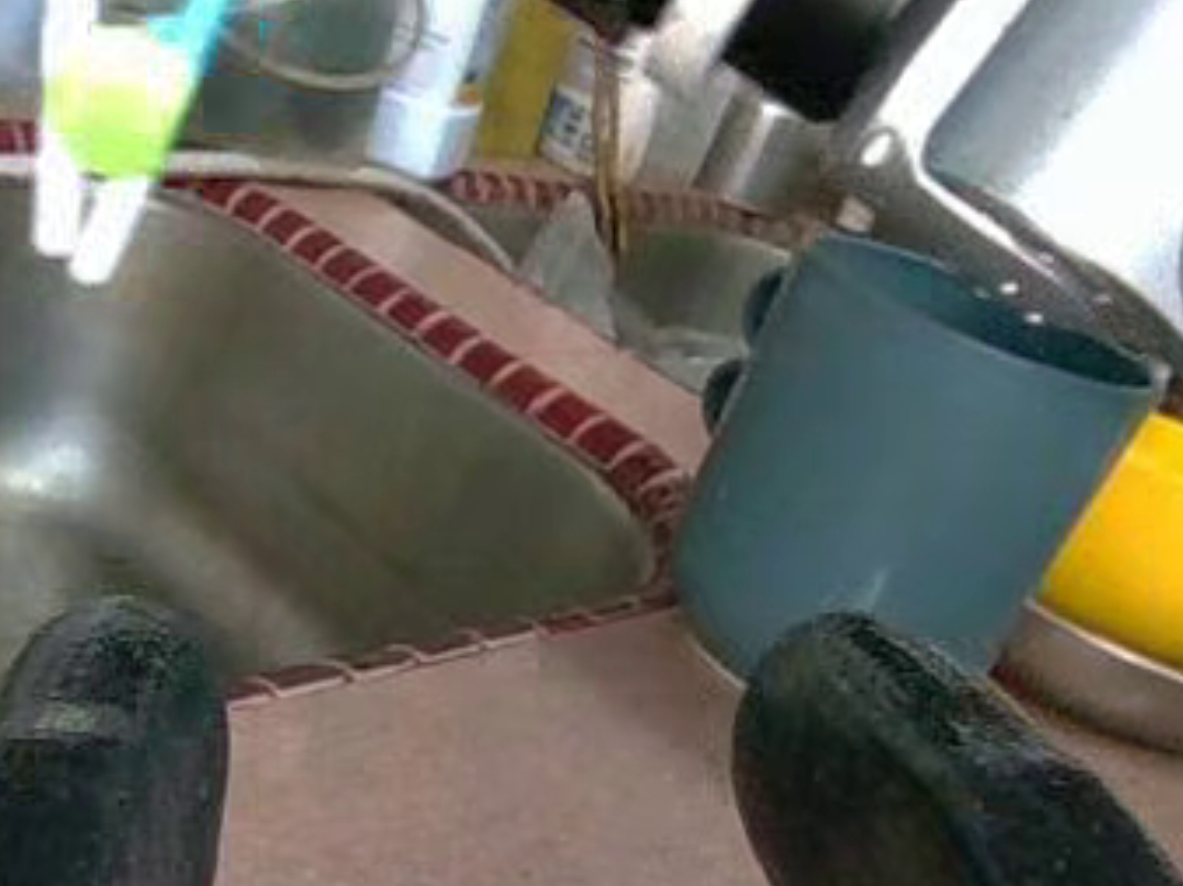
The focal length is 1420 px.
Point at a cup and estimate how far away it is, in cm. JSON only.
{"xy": [918, 439], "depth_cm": 29.4}
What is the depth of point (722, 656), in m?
0.33
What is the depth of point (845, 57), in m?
0.23
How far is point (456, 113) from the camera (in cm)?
66.6
